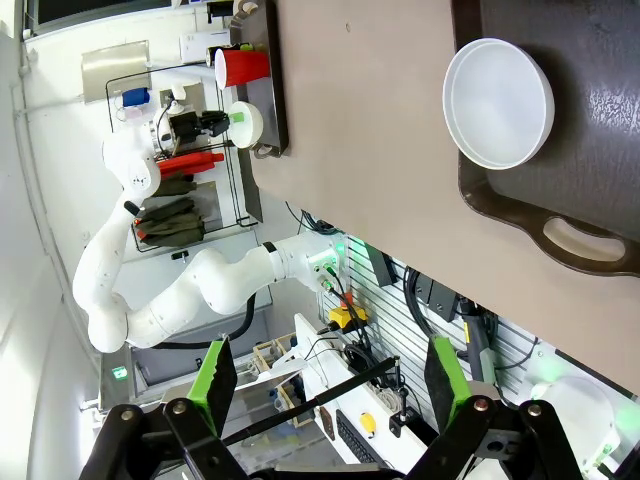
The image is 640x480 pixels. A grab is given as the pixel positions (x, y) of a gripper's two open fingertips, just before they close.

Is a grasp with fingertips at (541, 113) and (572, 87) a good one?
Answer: No

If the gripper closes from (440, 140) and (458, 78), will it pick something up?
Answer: No

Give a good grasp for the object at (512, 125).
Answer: [[538, 89], [575, 113]]

